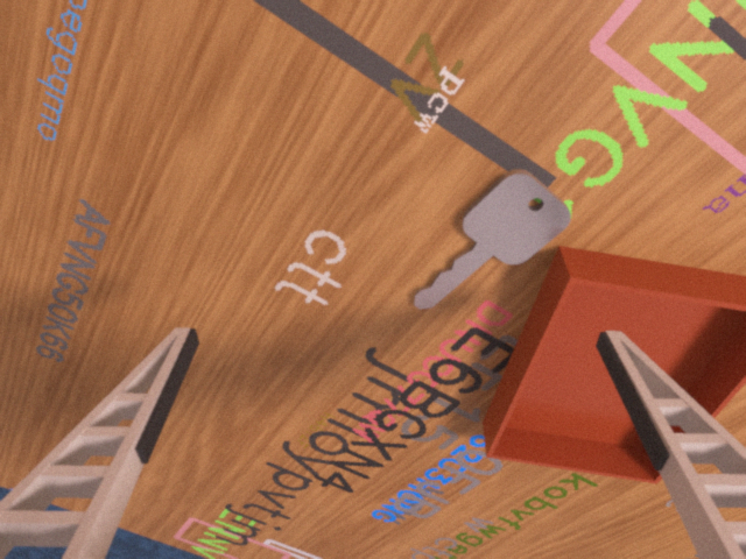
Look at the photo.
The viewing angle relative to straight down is 37 deg.
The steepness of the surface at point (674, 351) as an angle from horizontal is 0 deg.
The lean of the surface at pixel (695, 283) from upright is 0 deg.
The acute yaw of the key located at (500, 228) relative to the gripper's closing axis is 52 deg.
